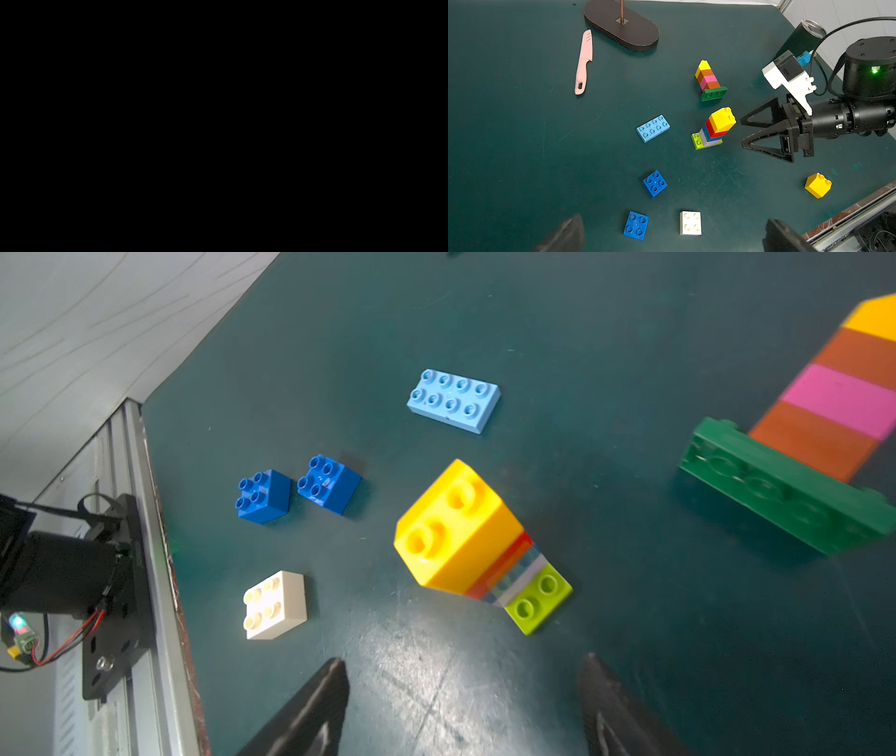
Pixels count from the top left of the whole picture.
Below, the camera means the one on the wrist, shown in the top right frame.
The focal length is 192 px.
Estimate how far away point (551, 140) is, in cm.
34.9
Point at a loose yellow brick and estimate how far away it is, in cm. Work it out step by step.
Location: (818, 185)
Endpoints: (810, 193), (824, 176)
Apparent size = sqrt((824 - 810)**2 + (193 - 176)**2) = 22 px
True size ~ 4.3 cm
Distance = focal length * true size / apparent size = 192 * 4.3 / 22 = 37.5 cm
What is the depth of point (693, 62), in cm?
53.0
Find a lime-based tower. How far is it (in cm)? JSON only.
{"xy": [715, 131], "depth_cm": 34.9}
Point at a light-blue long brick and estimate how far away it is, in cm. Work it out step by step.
Location: (653, 128)
Endpoints: (640, 135), (666, 120)
Apparent size = sqrt((666 - 640)**2 + (135 - 120)**2) = 30 px
True size ~ 6.3 cm
Distance = focal length * true size / apparent size = 192 * 6.3 / 30 = 40.3 cm
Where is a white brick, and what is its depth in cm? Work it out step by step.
Location: (690, 223)
Endpoints: (680, 223), (701, 223)
Apparent size = 701 - 680 = 21 px
True size ~ 3.5 cm
Distance = focal length * true size / apparent size = 192 * 3.5 / 21 = 32.0 cm
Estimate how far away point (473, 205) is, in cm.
28.0
